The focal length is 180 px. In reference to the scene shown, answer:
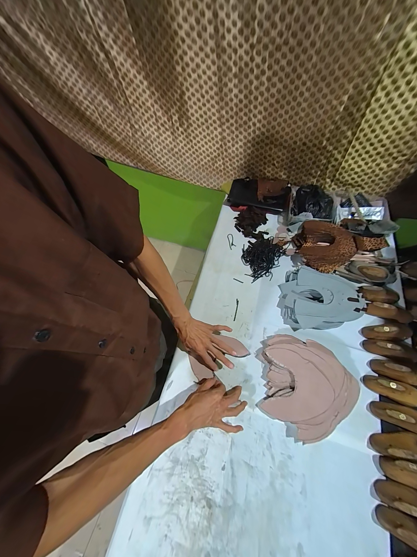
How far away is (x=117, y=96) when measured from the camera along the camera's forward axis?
0.755m

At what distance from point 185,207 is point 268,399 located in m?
1.171

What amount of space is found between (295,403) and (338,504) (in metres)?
0.224

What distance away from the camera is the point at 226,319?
1.984 ft

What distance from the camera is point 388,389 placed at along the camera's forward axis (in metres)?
0.476

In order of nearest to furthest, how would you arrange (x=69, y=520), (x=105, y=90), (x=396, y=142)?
(x=69, y=520)
(x=396, y=142)
(x=105, y=90)

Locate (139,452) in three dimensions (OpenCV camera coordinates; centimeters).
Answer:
(-12.2, 30.5, 31.9)

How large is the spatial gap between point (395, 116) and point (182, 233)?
1.223 meters

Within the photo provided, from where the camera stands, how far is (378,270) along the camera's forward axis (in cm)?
57.3

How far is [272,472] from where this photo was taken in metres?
0.451

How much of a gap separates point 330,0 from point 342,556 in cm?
124.9

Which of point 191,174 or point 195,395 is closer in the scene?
point 195,395

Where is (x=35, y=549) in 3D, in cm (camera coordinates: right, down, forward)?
(-19.4, 30.3, 20.3)

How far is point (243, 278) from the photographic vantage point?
66.7 centimetres

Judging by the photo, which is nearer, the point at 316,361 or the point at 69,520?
the point at 69,520

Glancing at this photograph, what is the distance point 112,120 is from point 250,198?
29.10 inches

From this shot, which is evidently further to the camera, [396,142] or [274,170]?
[274,170]

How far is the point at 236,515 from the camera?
42.1 centimetres

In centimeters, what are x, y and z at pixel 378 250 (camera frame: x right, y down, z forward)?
(59.9, -9.8, 64.3)

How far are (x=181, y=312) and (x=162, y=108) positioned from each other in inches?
33.73

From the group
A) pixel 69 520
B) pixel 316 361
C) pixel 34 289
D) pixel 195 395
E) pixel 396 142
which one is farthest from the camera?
pixel 396 142

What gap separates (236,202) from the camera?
2.580 ft

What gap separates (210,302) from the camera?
0.631 metres
